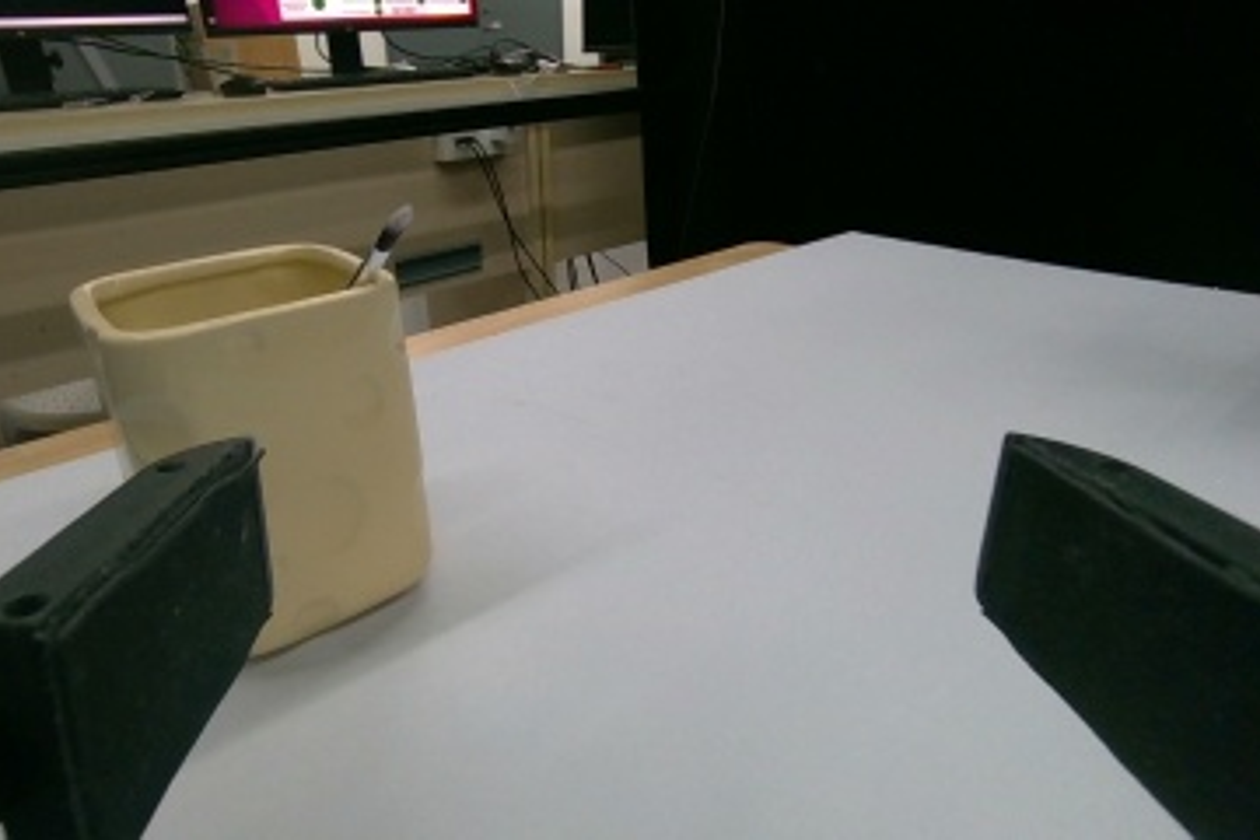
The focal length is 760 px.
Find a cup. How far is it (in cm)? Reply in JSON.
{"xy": [236, 344], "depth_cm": 19.3}
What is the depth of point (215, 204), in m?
1.357
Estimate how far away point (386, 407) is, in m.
0.227
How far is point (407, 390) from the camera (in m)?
0.233
